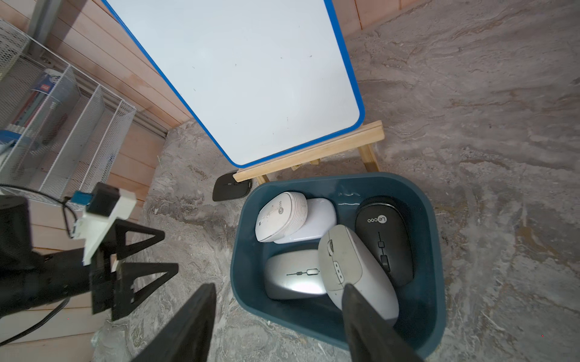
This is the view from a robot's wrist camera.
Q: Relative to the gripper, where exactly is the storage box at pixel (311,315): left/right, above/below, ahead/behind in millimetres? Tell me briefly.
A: 40 mm to the right, 166 mm down and 91 mm forward.
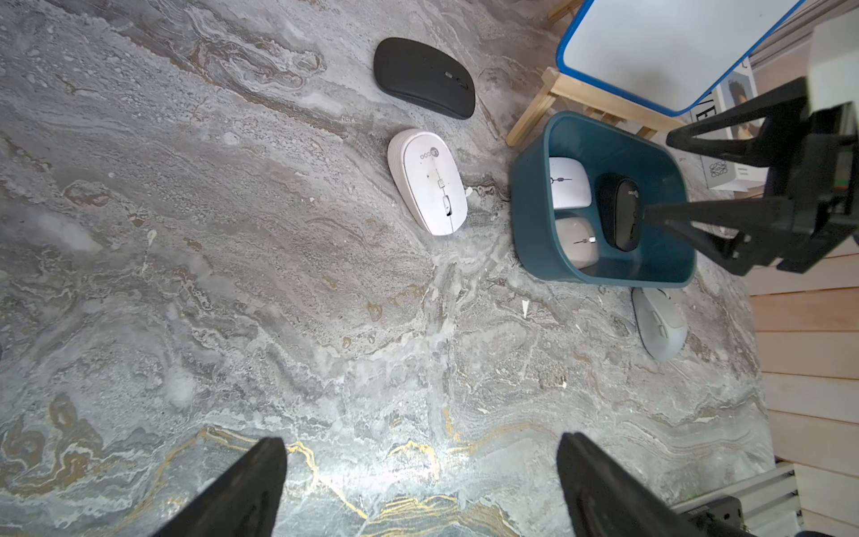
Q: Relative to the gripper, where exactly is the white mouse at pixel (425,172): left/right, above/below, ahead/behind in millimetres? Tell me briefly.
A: 3 mm to the right, 42 mm up and 212 mm forward.
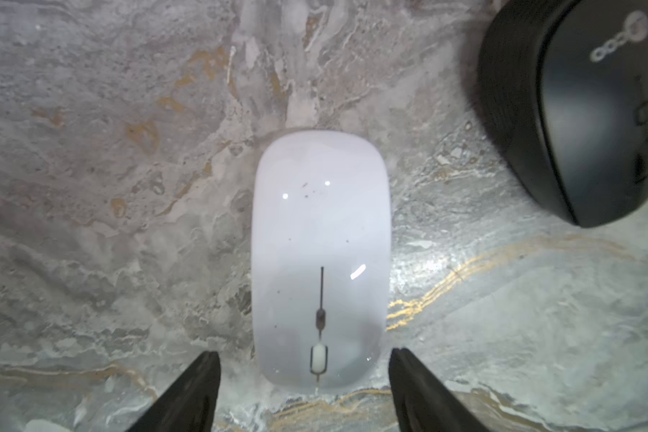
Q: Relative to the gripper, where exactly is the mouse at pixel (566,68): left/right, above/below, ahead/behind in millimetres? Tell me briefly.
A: 86 mm to the right, 94 mm up and 30 mm forward.
